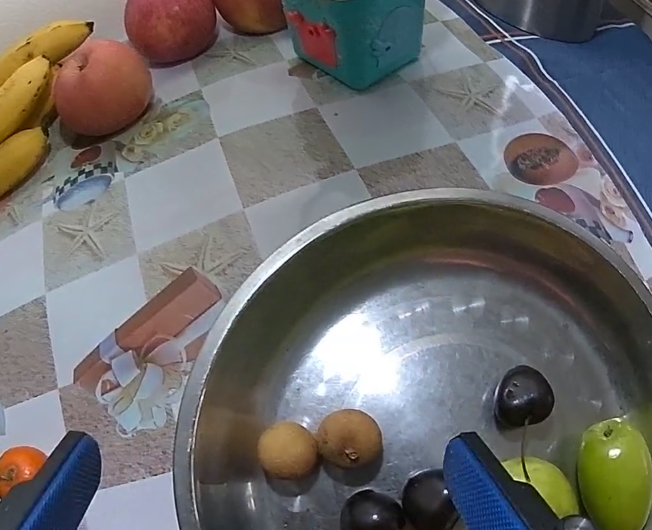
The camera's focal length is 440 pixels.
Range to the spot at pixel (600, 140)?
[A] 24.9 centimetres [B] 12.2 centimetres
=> [A]
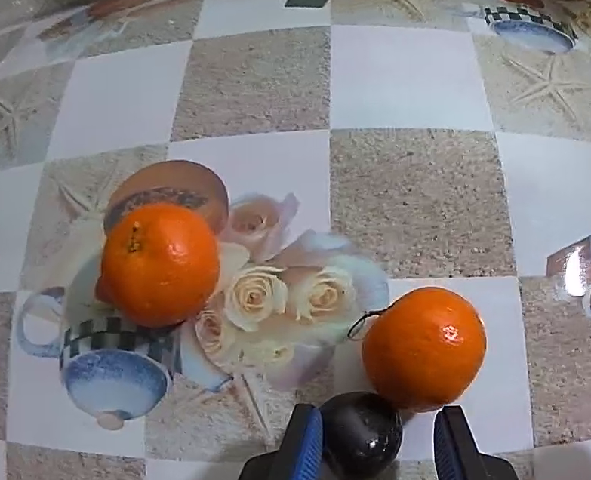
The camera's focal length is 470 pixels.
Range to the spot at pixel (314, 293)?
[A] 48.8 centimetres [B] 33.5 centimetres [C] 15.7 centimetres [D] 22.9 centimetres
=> [C]
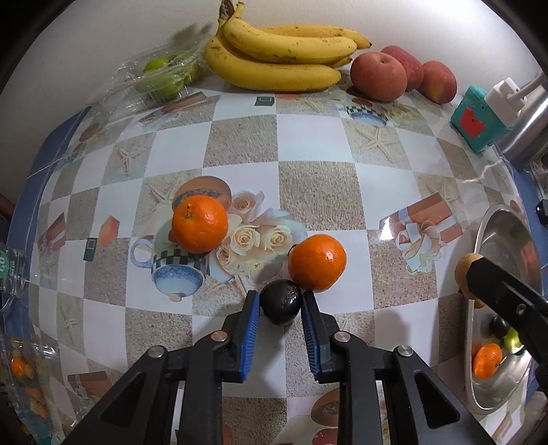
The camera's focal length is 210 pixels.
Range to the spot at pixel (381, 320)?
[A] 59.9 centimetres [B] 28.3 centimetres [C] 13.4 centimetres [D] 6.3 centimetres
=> [C]
